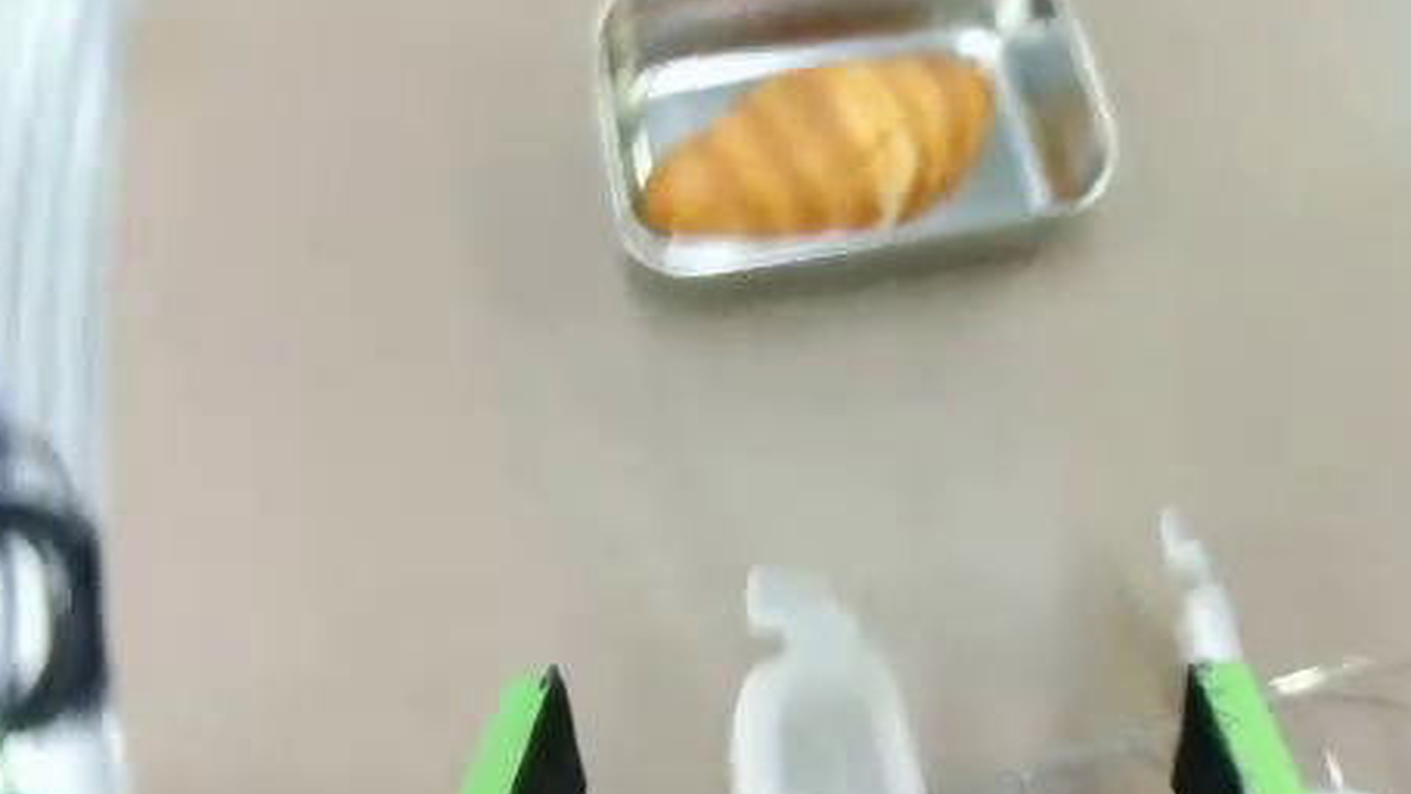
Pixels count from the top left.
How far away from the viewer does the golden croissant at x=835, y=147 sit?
16 inches.

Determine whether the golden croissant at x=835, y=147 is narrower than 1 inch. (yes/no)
No.

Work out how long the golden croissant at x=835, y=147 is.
5 inches.

